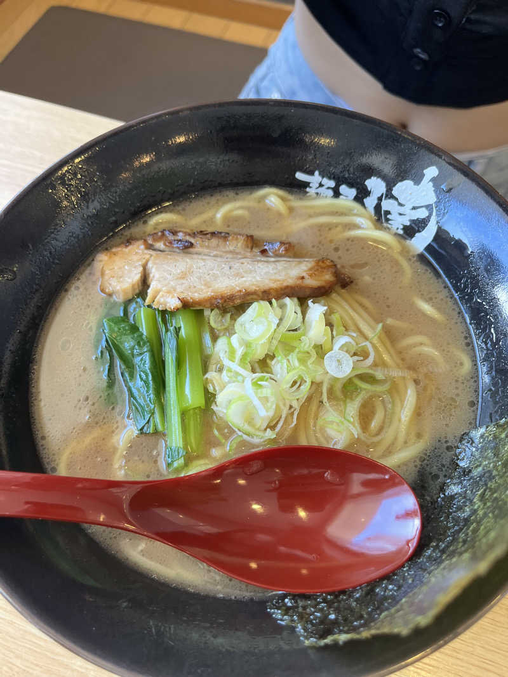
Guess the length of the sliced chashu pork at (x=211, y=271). It's about 10.7 centimetres long.
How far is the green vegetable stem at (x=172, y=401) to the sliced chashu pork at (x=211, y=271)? Close to 6.3 centimetres.
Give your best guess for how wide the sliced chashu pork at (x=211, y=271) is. roughly 3.2 centimetres
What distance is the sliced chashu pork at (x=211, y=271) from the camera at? 31.6 centimetres from the camera.
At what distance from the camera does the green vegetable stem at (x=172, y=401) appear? Depth: 28.8 centimetres.
